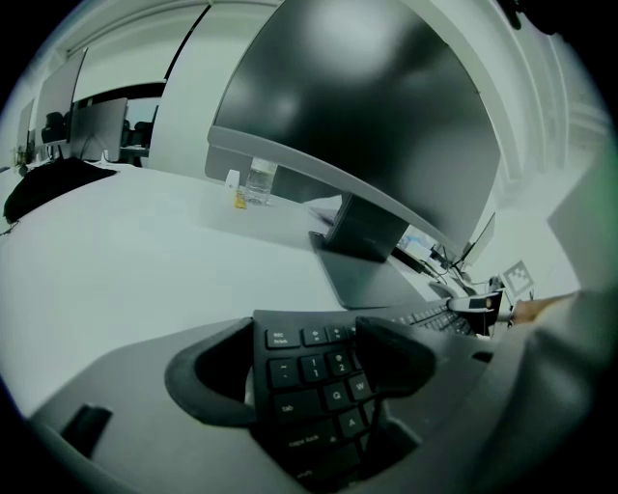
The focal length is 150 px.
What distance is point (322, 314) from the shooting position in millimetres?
105

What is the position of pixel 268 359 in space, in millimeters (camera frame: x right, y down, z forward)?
(-23, 66, 71)

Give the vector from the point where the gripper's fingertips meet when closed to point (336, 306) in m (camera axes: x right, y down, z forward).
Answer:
(0.025, 0.015, 0.047)

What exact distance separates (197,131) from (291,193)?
0.386 m

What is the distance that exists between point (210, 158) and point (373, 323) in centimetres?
53.2

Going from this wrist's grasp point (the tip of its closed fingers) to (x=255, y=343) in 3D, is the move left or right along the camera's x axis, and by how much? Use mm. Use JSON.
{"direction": "left", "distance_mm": 40}

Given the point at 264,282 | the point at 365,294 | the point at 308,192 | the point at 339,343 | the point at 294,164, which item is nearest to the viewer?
the point at 339,343

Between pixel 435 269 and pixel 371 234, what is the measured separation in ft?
1.627

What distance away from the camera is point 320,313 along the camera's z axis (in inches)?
4.15

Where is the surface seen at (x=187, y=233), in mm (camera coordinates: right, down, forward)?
(-165, -17, 167)

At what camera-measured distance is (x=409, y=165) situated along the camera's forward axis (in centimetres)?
14.0

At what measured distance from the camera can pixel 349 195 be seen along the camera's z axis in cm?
22.6

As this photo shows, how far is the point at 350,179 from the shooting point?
0.134 metres

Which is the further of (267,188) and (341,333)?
(267,188)

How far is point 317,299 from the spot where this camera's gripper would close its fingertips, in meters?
0.049

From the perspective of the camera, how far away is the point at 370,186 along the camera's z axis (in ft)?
0.466

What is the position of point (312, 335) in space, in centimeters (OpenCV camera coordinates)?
(0.3, 6.1, 9.0)

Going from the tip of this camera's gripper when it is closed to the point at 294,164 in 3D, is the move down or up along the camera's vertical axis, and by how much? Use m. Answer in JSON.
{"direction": "up", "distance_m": 0.125}

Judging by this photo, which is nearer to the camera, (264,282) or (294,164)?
(294,164)

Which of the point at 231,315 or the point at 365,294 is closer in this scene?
the point at 231,315

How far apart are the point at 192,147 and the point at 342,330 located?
2.027 feet

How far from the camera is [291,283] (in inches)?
6.63

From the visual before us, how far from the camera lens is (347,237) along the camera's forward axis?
10.34 inches

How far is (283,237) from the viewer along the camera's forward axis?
258 mm

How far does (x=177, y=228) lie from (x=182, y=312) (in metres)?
0.140

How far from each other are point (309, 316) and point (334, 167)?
0.131m

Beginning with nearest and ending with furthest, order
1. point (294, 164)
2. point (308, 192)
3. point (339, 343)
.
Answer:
point (339, 343), point (294, 164), point (308, 192)
